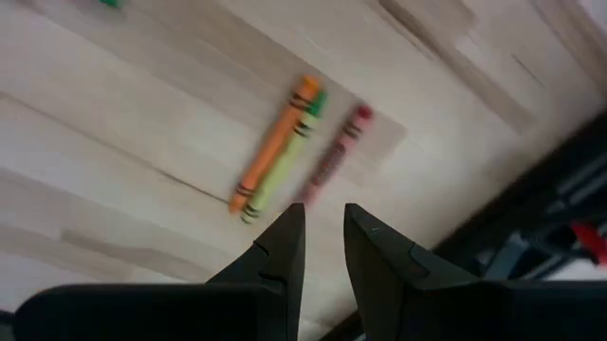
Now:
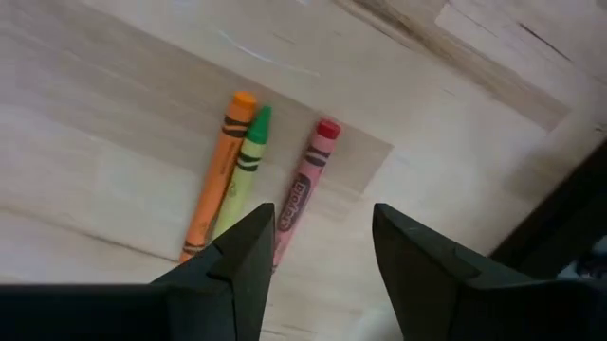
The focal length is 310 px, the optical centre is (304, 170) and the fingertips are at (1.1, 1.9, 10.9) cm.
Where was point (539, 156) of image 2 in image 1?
[508, 151]
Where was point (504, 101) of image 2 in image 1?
[491, 109]
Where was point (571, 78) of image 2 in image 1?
[541, 98]
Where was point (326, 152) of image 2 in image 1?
[360, 129]
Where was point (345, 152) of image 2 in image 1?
[373, 130]
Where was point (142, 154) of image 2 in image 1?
[218, 112]
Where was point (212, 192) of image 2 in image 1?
[270, 148]
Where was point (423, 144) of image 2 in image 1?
[430, 132]
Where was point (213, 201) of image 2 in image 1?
[268, 155]
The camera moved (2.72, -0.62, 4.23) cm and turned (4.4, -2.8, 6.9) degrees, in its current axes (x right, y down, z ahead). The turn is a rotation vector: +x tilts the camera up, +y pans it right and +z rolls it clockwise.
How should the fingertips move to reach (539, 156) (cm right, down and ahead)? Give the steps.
Match in image 1: (508, 151)
Lens distortion: small, but there's too little parallax to triangulate reliably
Estimated depth ≈ 12.4 cm
Right of the camera = (x - centre x) * depth / focal length = (539 - 304) * 12.4 / 310 = 9.4 cm
Down from the camera = (y - centre y) * depth / focal length = (156 - 170) * 12.4 / 310 = -0.6 cm
From the fingertips = (right, down, depth) - fingertips = (9.4, -0.6, 12.4) - (1.1, 1.9, 10.9) = (8.3, -2.5, 1.5) cm
Between the fingers? no
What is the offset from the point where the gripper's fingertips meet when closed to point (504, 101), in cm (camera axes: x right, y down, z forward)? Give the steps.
Match in image 1: (491, 109)
Lens distortion: small
Without the rotation = (491, 109) rotated by (-4.4, 2.8, -6.9) degrees = (502, 109)
Disparity in y = 109 - 101 = 8 px, too small to triangulate
Estimated depth ≈ 11.4 cm
Right of the camera = (x - centre x) * depth / focal length = (504 - 304) * 11.4 / 310 = 7.4 cm
Down from the camera = (y - centre y) * depth / focal length = (101 - 170) * 11.4 / 310 = -2.5 cm
From the fingertips = (right, down, depth) - fingertips = (7.4, -2.5, 11.4) - (1.1, 1.9, 10.9) = (6.3, -4.4, 0.5) cm
Between the fingers? no
